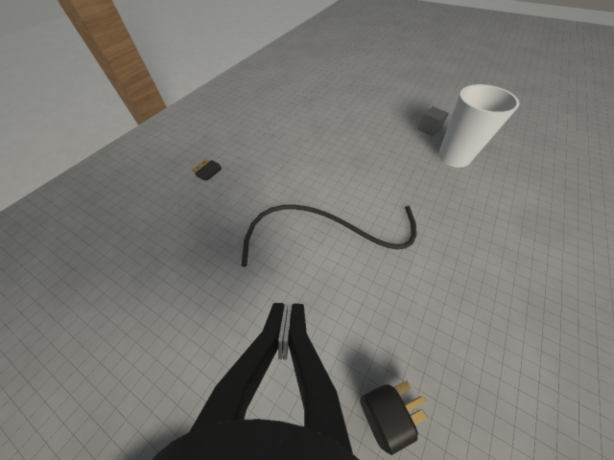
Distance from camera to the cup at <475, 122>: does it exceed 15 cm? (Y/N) Y.
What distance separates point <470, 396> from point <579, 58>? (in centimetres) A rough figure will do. 81
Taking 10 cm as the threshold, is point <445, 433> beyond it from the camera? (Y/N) Y.
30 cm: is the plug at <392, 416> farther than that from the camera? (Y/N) N.
